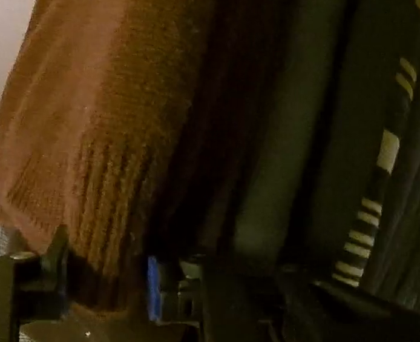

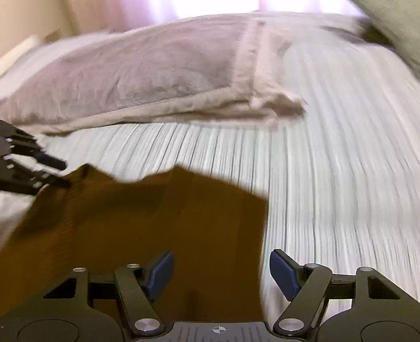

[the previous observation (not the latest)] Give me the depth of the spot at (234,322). 0.078 meters
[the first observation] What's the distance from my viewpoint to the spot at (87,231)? 0.110 meters
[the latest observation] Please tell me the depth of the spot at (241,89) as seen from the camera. 0.297 meters
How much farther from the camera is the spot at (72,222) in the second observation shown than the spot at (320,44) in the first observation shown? 0.109 meters
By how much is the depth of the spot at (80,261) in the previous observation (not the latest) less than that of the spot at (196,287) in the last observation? 0.068 meters
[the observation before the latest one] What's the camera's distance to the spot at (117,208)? 0.111 meters
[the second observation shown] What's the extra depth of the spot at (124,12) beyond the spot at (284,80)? 0.944 meters
